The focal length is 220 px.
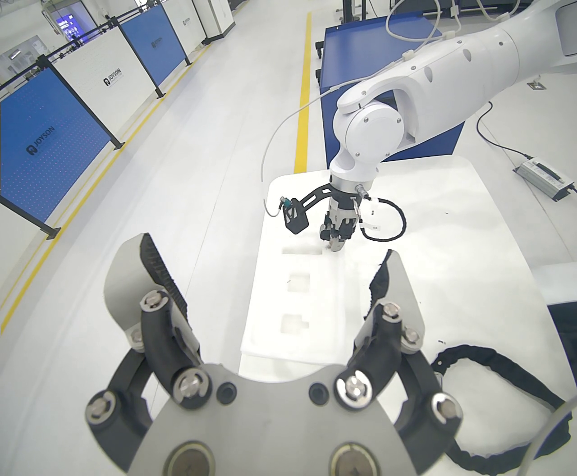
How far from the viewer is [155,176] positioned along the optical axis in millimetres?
2189

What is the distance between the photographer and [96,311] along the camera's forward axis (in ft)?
4.606

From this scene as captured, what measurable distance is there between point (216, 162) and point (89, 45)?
2.570 metres

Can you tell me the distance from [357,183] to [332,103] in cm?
40.0

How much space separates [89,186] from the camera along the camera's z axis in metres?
2.514

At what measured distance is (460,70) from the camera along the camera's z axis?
0.776 ft

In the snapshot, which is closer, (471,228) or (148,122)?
(471,228)

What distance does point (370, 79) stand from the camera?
0.910ft

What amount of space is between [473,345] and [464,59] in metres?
0.441

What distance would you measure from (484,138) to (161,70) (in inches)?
188.74

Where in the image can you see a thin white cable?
(297, 110)

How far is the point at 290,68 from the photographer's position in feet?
9.308

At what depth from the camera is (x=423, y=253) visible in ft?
1.567

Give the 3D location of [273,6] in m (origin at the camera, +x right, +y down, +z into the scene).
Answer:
(-0.063, -6.569, 5.596)

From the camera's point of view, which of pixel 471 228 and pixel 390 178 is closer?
pixel 471 228

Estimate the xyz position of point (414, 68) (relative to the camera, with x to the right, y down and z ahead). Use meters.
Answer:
(0.168, -0.209, 0.244)

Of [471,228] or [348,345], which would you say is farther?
[471,228]

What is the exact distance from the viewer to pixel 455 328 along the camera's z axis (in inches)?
15.10
